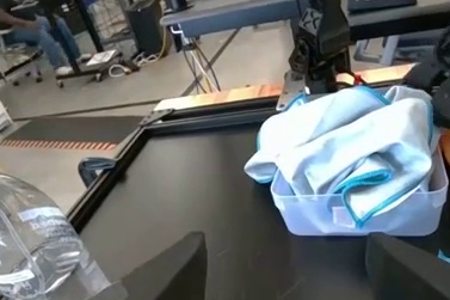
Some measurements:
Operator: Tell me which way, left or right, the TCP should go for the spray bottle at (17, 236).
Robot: Left
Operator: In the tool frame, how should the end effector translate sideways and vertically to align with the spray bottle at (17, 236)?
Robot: Left 22.2cm and down 10.8cm
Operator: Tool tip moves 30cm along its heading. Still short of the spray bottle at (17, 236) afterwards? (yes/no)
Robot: No
